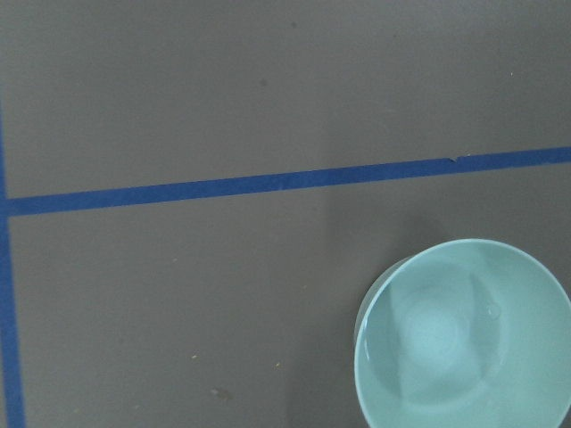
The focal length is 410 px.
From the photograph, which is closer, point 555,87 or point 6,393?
point 6,393

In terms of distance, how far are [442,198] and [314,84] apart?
10.5cm

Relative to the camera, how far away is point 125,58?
0.788ft

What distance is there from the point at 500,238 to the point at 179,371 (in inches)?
8.42

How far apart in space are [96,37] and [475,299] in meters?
0.277

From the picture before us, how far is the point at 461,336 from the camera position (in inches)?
10.23

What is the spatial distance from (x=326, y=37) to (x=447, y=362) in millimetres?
214

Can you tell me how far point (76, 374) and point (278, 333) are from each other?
0.120 metres

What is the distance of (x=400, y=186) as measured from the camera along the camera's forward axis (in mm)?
255

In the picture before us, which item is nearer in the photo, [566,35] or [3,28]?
[3,28]

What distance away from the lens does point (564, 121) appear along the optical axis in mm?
263

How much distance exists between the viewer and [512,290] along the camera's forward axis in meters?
0.249

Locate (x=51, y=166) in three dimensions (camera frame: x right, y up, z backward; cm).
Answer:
(-13.5, 2.8, -23.8)

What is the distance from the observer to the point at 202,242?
0.807 ft

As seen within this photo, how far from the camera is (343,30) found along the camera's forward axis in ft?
0.822

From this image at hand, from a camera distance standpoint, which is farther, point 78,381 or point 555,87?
point 555,87

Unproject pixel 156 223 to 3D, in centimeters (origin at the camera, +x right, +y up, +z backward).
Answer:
(-7.6, -0.4, -24.3)

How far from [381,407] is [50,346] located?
19.7 cm

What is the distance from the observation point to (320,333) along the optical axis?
253mm

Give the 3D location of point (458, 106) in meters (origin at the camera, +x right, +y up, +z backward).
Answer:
(0.107, 0.068, -0.257)

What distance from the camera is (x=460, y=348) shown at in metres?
0.260
